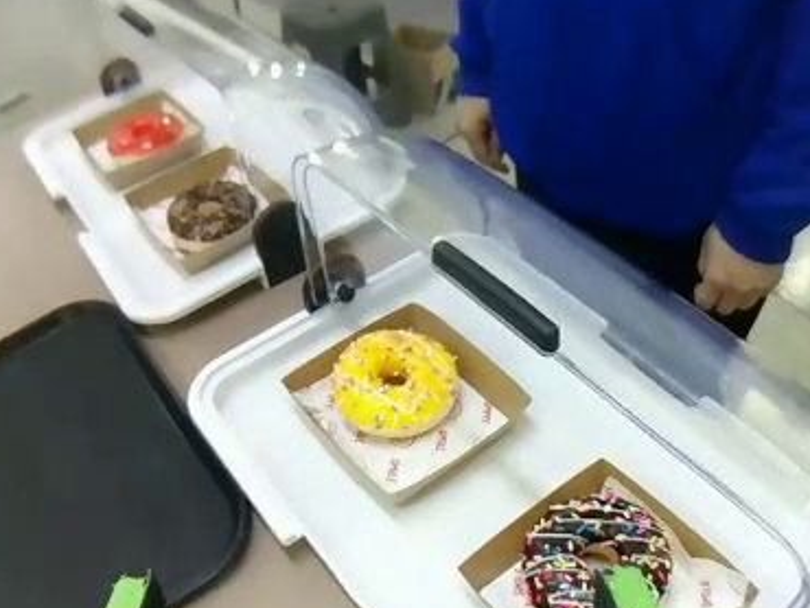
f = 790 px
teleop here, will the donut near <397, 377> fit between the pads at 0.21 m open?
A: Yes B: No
A
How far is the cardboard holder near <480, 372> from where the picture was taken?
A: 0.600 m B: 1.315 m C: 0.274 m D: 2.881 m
A
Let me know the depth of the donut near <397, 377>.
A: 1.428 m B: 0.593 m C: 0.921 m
B
